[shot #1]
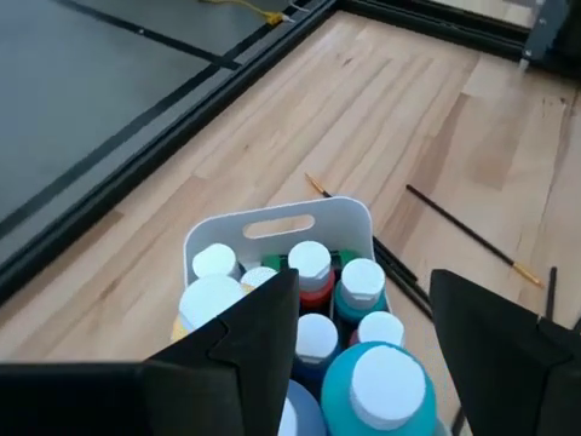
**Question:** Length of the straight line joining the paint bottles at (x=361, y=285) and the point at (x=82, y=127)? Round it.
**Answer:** The direct distance between the paint bottles at (x=361, y=285) and the point at (x=82, y=127) works out to 75 inches.

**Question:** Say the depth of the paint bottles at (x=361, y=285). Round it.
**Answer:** The paint bottles at (x=361, y=285) have a depth from the camera of 9 inches.

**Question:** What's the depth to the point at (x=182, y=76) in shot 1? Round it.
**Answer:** The camera sees the point at (x=182, y=76) in shot 1 at a depth of 80 inches.

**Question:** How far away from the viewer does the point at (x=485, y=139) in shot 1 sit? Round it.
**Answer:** From the lens, the point at (x=485, y=139) in shot 1 is about 18 inches away.

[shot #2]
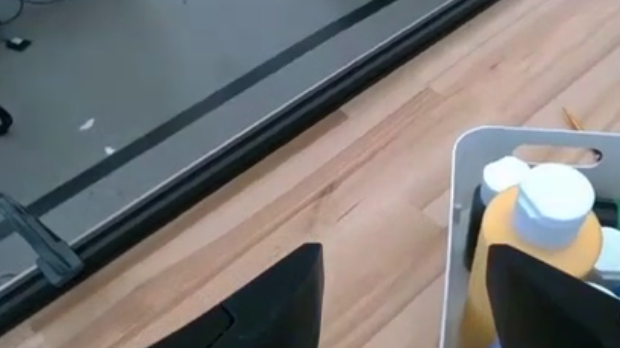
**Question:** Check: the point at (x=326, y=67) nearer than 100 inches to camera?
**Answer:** Yes.

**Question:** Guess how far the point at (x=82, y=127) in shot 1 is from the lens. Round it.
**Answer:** Measured from the camera, the point at (x=82, y=127) in shot 1 is 71 inches away.

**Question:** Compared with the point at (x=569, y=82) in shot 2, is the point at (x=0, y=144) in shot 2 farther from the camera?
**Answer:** Yes.

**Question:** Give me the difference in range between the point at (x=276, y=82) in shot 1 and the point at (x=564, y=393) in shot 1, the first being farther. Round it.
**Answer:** The distance from the camera to the point at (x=276, y=82) in shot 1 minus the distance to the point at (x=564, y=393) in shot 1 comes out to 19 inches.

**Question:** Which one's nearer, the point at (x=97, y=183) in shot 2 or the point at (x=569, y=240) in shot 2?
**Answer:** Of the two, the point at (x=97, y=183) in shot 2 and the point at (x=569, y=240) in shot 2, the one nearest the camera is the point at (x=569, y=240) in shot 2.

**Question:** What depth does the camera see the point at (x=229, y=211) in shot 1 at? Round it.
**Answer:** By my estimate, the point at (x=229, y=211) in shot 1 is 16 inches from the camera.

